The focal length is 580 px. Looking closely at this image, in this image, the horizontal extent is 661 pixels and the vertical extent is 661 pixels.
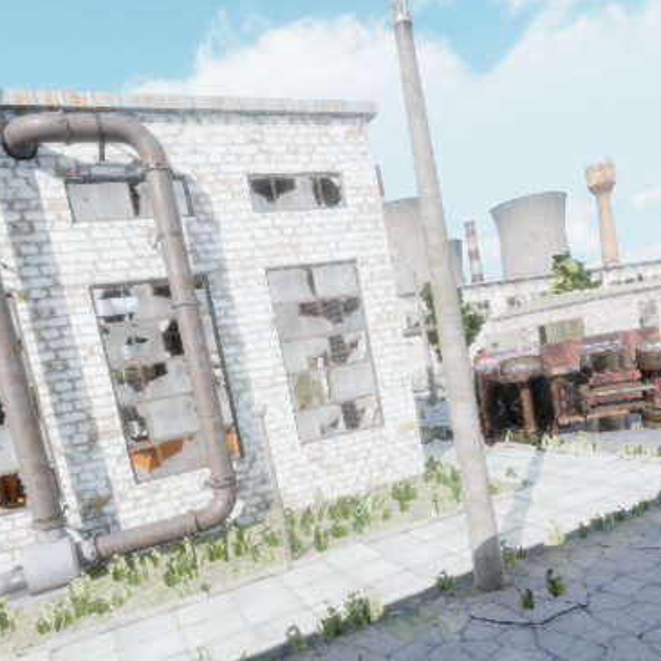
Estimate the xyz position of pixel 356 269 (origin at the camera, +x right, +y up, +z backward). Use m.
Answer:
(0.86, 1.71, -18.14)

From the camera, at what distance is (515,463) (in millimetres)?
16745

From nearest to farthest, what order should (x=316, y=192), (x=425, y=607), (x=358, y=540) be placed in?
(x=425, y=607) < (x=358, y=540) < (x=316, y=192)

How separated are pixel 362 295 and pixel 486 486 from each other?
10.3 meters

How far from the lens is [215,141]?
1692 centimetres

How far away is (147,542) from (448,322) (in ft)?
31.3

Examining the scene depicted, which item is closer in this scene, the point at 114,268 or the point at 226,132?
the point at 114,268

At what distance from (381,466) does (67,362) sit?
9062 millimetres

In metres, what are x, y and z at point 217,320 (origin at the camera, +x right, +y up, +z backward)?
(-2.99, 0.14, -16.30)

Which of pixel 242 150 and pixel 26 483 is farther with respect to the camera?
pixel 242 150

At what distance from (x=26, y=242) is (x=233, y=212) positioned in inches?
199

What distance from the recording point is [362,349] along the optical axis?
20.6 metres

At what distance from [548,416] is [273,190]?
14.3 m

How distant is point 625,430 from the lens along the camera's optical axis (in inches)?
728

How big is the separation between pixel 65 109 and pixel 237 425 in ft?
28.3

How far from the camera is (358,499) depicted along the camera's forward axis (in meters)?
14.5

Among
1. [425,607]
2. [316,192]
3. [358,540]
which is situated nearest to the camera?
[425,607]

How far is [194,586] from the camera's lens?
11.5 meters

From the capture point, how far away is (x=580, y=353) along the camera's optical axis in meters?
18.7

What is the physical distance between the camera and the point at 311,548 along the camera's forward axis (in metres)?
12.5

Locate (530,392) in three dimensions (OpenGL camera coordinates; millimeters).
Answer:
(6911, -2183, -19316)

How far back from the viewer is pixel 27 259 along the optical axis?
1491cm

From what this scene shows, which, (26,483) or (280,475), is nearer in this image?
(26,483)
